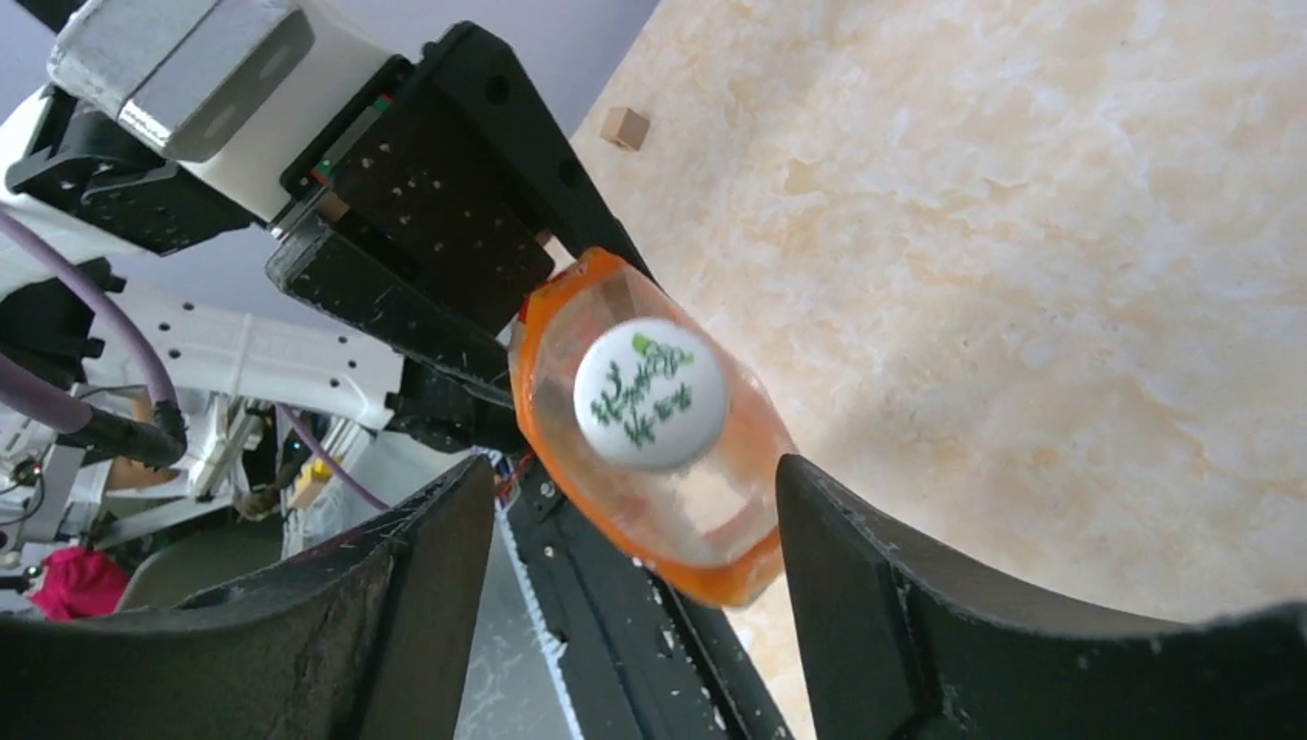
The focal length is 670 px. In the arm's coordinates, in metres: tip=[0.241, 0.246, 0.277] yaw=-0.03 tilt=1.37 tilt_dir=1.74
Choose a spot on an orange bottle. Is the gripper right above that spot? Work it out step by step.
Orange bottle: pixel (651, 424)
Where the gripper would land: (704, 486)
Gap right in the picture ≈ 0.021 m (measured parallel to the ground, though from here the point appears left of the landing spot)
Gap up in the picture ≈ 0.001 m
Picture right, in the arm's axes = (cos(yaw), sin(yaw)) = (cos(-0.03), sin(-0.03)) = (1.000, -0.030)
Picture up, in the arm's axes = (-sin(yaw), cos(yaw)) = (0.030, 1.000)
Move = gap right · picture right + gap up · picture up = 0.021 · (1.000, -0.030) + 0.001 · (0.030, 1.000) = (0.021, 0.000) m
Goal = tip + move = (0.241, 0.246) + (0.021, 0.000) = (0.262, 0.246) m
Distance to move = √(0.021² + 0.000²) = 0.021 m
Lined up (within 0.02 m)? 0.021 ≥ 0.02, so no
